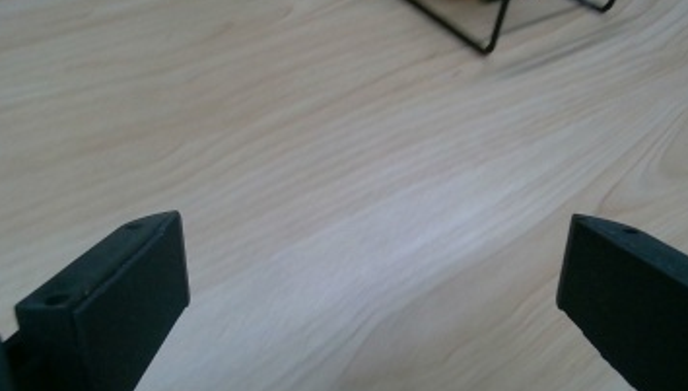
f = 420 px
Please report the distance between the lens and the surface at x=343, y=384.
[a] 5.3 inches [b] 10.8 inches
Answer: [a]
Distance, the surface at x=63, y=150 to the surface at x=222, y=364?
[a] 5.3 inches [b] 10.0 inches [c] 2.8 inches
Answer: [a]
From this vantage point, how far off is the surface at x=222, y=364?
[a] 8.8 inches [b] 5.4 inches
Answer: [b]
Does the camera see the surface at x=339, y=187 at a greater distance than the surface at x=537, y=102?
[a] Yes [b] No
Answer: [b]
